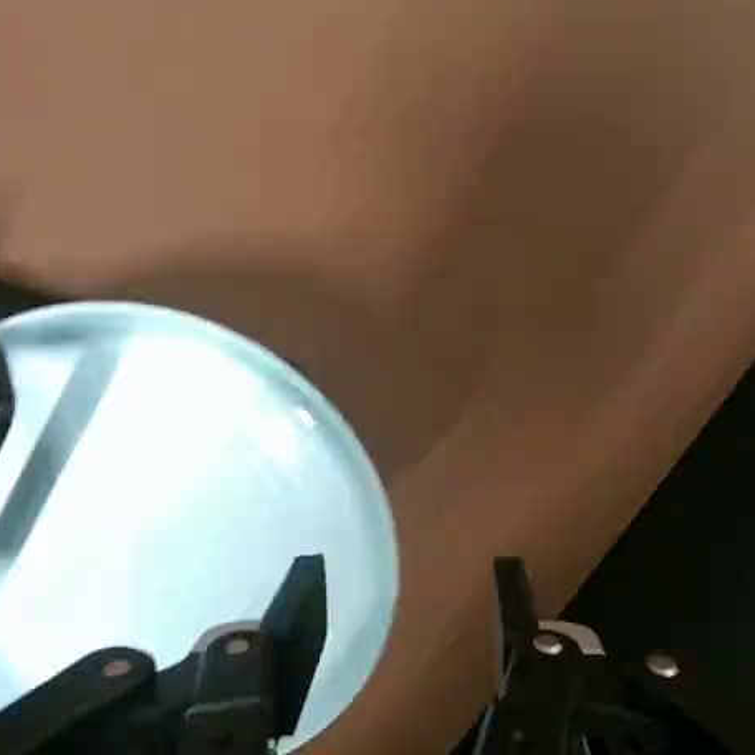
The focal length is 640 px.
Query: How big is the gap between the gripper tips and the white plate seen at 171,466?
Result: I estimate 10.4 cm.
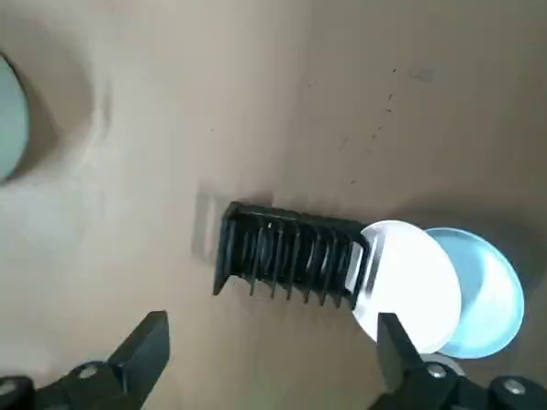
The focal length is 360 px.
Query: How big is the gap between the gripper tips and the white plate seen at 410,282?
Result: I estimate 40.0 cm.
